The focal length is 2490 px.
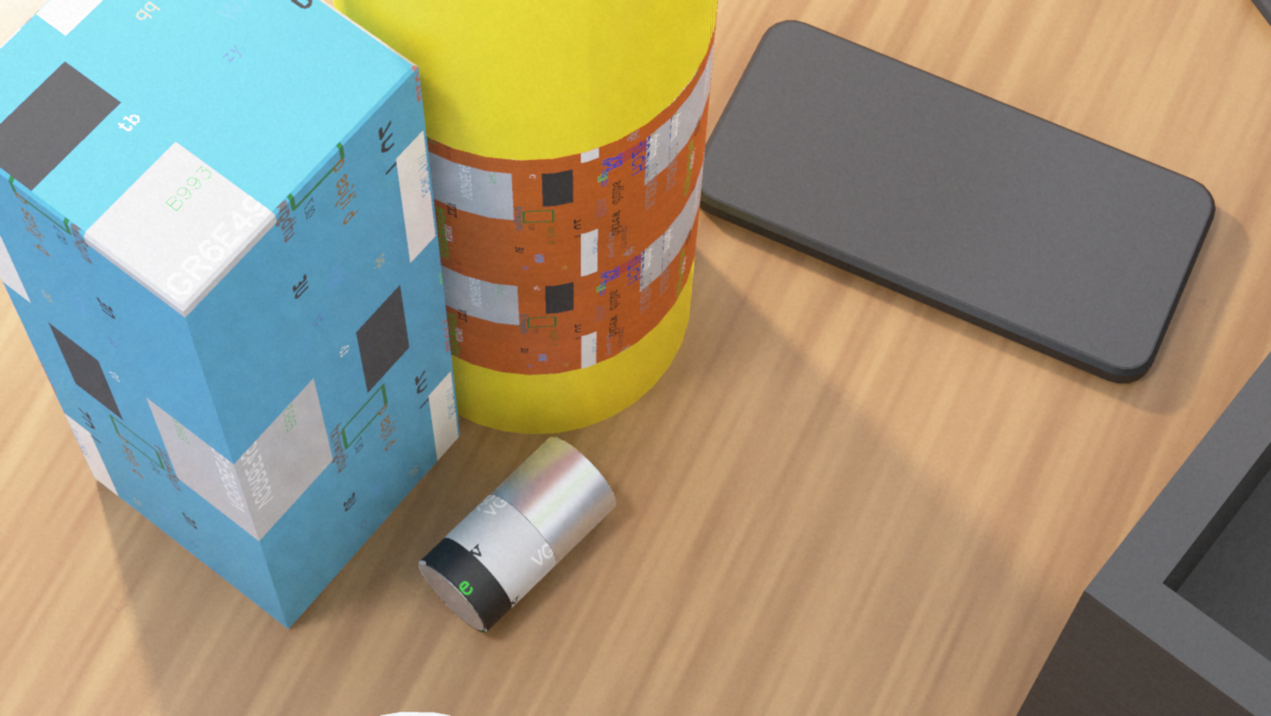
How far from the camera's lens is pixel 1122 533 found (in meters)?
0.686

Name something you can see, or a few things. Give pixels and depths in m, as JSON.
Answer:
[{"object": "box", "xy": [231, 272], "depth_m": 0.501}]

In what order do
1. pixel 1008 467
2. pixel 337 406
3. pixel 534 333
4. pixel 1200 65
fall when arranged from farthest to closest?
1. pixel 1200 65
2. pixel 1008 467
3. pixel 534 333
4. pixel 337 406

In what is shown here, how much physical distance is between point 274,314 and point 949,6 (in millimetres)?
300

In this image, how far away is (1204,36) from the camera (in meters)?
0.755

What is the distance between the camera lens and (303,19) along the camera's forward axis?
52.1 centimetres

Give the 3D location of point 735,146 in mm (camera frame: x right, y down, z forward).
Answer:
(29, -61, 726)

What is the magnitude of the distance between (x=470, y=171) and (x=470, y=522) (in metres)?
0.129

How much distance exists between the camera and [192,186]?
504 mm

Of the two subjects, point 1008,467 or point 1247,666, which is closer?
point 1247,666

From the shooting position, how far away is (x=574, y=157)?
1.827ft

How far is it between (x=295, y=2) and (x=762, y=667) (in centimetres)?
23.9

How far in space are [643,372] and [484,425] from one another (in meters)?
0.048

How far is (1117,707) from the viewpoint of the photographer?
58.9 centimetres

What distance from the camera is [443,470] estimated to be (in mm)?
690

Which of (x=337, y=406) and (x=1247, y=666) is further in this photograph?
(x=337, y=406)

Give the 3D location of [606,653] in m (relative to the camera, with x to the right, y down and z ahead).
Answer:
(-0.008, 0.079, 0.669)

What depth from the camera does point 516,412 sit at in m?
0.683
